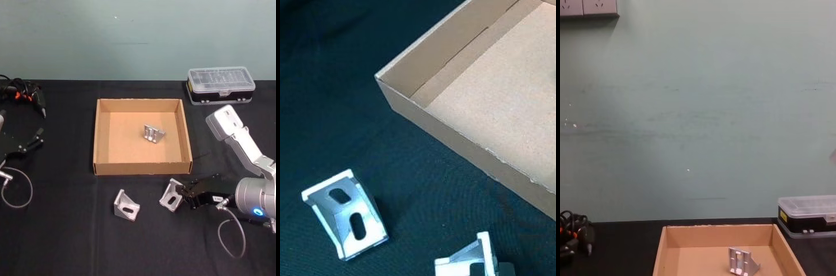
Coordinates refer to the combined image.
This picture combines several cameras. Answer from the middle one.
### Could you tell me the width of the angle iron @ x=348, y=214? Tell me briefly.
The real-world width of the angle iron @ x=348, y=214 is close to 1.4 inches.

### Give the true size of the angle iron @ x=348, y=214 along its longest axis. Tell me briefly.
The span of the angle iron @ x=348, y=214 along its longest direction is 2.1 inches.

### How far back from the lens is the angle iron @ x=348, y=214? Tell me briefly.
From the lens, the angle iron @ x=348, y=214 is about 9.1 inches away.

